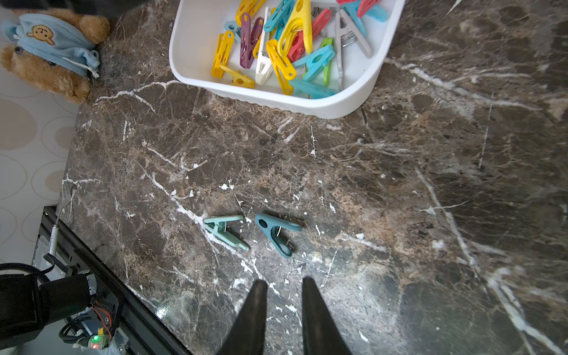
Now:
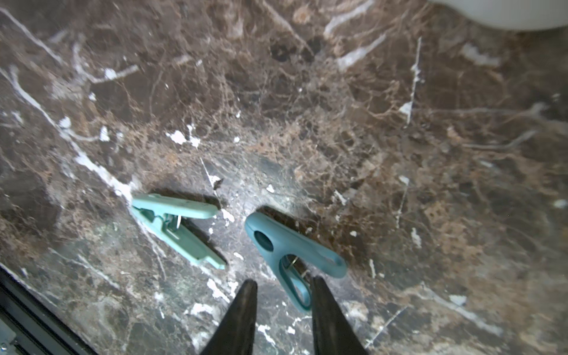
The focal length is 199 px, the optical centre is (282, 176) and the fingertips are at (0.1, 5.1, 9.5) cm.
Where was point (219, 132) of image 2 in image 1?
[242, 180]
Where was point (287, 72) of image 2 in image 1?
[266, 149]
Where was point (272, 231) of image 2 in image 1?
[266, 217]
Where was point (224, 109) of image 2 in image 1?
[243, 169]
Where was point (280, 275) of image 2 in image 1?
[274, 242]
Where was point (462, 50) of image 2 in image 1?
[326, 126]
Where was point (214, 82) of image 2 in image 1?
[238, 159]
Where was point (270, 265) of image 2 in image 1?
[270, 241]
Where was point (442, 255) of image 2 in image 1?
[345, 213]
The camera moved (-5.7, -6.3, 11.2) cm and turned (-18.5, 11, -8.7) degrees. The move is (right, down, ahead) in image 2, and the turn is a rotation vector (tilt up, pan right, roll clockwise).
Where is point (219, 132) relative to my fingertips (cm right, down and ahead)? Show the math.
In image 1: (242, 180)
Lens distortion: small, but non-square pixels can throw off triangulation
Depth by eye: about 12.0 cm
Right of the camera: about -3.8 cm
Down from the camera: about -2.4 cm
From the fingertips = (right, down, depth) - fingertips = (-3.8, -2.4, 12.0) - (0.1, 5.1, 9.5) = (-3.9, -7.5, 2.5) cm
Would closing now pinch that exact spot? no
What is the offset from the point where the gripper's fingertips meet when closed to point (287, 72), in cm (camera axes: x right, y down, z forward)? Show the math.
In image 1: (266, 149)
Lens distortion: small
Corrected for the turn = (266, 149) rotated by (18.5, -11, 8.7) degrees = (233, 70)
Disparity in x = 233 - 287 = -54 px
Pixels from centre = 233 - 282 = -49 px
Depth = (focal length * move right - pixels from centre * move ahead) / disparity = (199 * (-5.7) - (-49) * 11.2) / (-54) = (-1134.3 - (-548.8)) / (-54) = -585.5 / (-54) = 10.8 cm
Right of the camera: about 0.3 cm
Down from the camera: about -5.2 cm
From the fingertips = (right, down, depth) - fingertips = (0.3, -5.2, 10.8) - (0.1, 5.1, 9.5) = (0.2, -10.3, 1.3) cm
Would closing now pinch that exact spot? no
